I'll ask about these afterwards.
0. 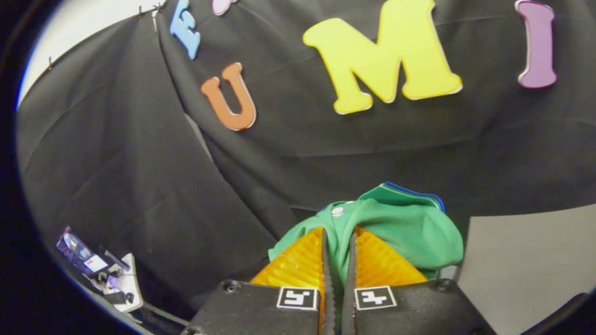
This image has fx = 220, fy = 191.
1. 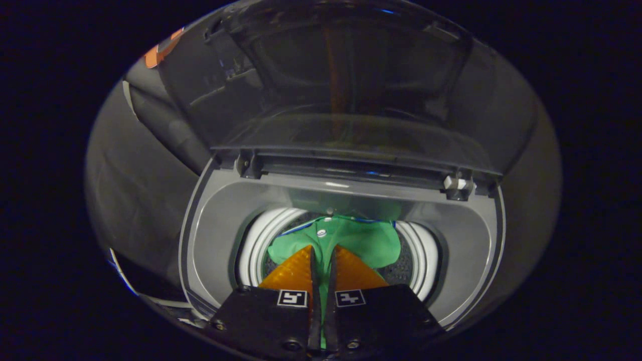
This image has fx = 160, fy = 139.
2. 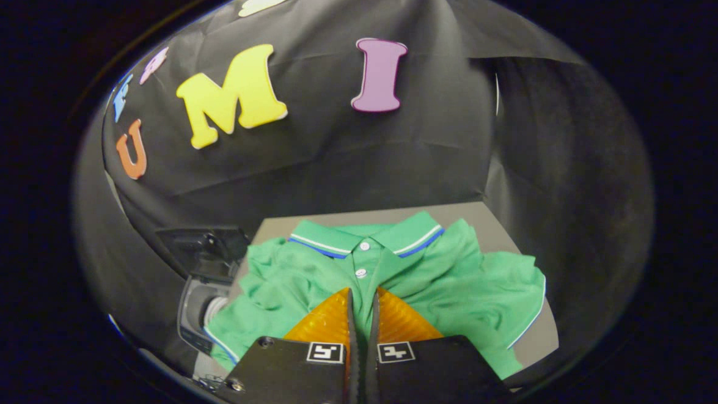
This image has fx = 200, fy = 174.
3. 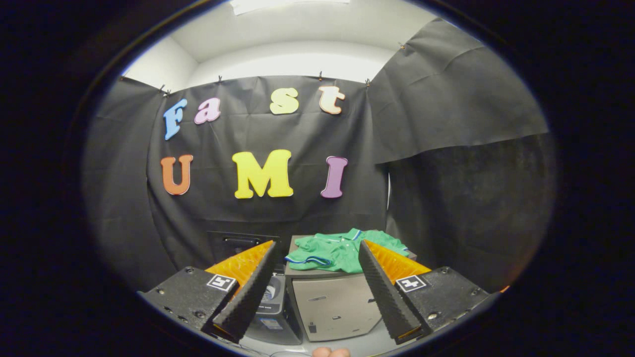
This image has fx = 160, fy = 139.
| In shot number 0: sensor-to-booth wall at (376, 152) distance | 663 mm |
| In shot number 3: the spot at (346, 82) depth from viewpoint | 1007 mm |
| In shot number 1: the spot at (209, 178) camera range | 191 mm |
